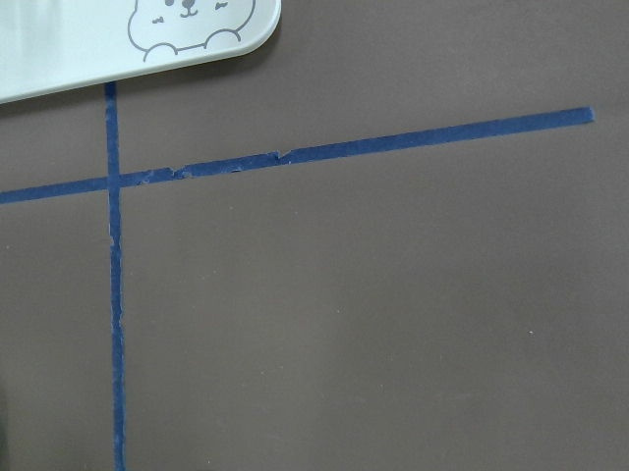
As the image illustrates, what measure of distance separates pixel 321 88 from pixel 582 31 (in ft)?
0.538

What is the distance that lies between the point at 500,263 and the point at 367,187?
9.5 centimetres

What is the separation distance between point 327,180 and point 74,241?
0.664ft

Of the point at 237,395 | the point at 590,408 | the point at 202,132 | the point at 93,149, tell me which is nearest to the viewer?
the point at 590,408

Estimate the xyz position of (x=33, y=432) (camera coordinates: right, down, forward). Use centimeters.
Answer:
(-21.4, 15.1, 34.3)

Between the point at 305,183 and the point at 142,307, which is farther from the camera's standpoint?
the point at 142,307

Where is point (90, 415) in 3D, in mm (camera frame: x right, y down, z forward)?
(-165, 133, 332)

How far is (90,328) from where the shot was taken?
33.9cm

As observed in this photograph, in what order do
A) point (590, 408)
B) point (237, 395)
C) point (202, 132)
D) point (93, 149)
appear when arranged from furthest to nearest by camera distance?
point (93, 149)
point (202, 132)
point (237, 395)
point (590, 408)

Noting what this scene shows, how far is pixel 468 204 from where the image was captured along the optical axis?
0.283 metres

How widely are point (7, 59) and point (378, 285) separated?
1.170ft

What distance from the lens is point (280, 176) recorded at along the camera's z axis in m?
0.313

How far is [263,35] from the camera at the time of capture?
0.313 m

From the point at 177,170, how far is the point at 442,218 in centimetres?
19.1

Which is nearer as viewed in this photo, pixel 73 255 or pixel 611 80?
pixel 611 80

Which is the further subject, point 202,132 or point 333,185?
point 202,132

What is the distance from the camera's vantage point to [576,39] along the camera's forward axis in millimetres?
276

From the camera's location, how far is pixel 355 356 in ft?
0.956

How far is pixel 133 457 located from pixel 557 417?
11.05 inches

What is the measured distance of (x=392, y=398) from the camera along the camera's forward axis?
284mm

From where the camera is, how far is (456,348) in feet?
0.911

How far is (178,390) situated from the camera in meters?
0.318

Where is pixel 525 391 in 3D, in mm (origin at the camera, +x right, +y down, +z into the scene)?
(123, 93, 267)
